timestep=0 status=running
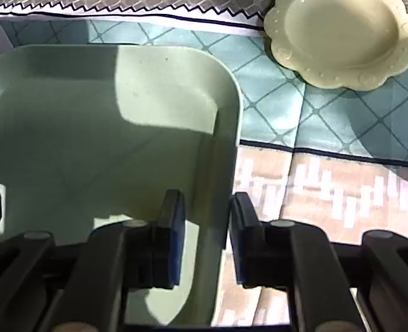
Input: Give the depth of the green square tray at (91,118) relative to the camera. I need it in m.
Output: about 0.188 m
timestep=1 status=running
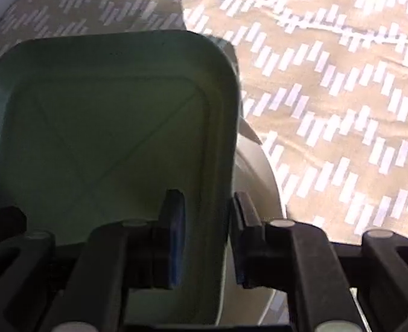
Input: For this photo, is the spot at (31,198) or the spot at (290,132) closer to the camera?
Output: the spot at (31,198)
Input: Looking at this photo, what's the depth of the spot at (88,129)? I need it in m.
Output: about 0.187 m
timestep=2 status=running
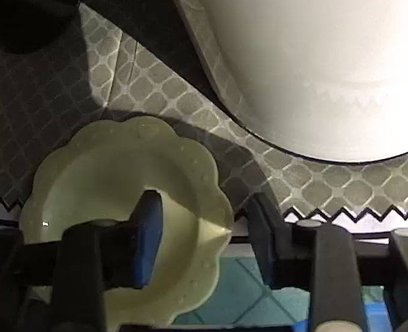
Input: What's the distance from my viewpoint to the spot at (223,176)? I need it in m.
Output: about 0.192 m
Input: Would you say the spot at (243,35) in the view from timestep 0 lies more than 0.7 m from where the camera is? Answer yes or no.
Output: no
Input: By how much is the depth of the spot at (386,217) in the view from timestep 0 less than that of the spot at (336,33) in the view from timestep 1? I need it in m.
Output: 0.057 m
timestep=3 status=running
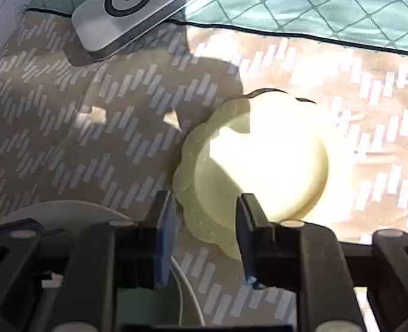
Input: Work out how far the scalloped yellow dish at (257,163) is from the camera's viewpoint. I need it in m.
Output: about 0.254 m
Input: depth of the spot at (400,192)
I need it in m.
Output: about 0.222 m
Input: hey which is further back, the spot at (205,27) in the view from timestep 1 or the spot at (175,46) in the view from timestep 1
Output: the spot at (205,27) in the view from timestep 1
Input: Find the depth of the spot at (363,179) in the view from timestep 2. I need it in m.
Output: about 0.178 m
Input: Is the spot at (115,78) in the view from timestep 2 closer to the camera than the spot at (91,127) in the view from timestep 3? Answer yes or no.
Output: yes
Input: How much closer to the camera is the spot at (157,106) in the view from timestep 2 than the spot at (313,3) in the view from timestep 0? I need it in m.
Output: 0.072 m
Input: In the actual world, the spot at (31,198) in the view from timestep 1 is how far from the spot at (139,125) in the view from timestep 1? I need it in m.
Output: about 0.059 m
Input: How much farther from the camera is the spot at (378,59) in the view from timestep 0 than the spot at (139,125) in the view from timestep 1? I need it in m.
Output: 0.072 m
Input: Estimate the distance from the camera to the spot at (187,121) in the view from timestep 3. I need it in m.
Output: about 0.280 m
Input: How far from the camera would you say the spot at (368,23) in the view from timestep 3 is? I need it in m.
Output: about 0.268 m
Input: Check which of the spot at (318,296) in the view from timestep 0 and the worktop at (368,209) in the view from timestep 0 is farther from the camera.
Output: the worktop at (368,209) in the view from timestep 0
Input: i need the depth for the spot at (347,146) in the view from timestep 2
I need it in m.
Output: about 0.170 m
